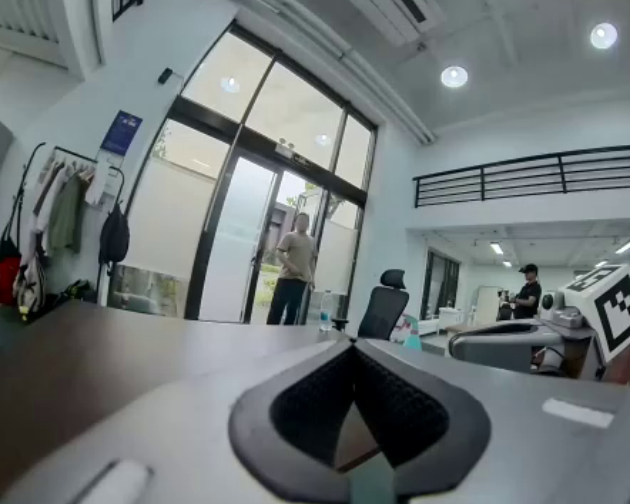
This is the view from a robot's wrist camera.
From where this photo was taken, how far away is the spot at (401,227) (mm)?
4343
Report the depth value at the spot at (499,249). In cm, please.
416.8
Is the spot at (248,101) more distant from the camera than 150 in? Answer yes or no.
No.
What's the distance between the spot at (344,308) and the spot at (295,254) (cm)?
162.4
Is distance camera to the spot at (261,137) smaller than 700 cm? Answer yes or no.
Yes.
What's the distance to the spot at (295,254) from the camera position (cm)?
292.4
